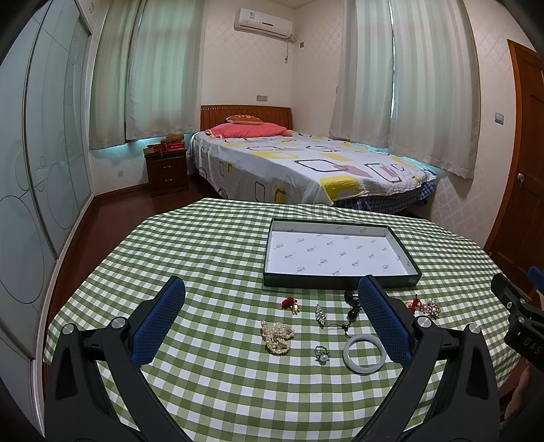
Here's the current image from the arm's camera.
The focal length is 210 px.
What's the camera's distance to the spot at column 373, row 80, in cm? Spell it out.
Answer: One hundred fifty-seven centimetres
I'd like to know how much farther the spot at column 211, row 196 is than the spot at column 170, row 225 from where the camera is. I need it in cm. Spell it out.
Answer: One hundred forty-seven centimetres
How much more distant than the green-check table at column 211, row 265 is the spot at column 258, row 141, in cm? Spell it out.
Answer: One hundred thirty-five centimetres
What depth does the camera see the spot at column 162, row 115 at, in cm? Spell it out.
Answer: One hundred ninety-two centimetres
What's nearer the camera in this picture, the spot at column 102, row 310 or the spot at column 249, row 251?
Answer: The spot at column 102, row 310
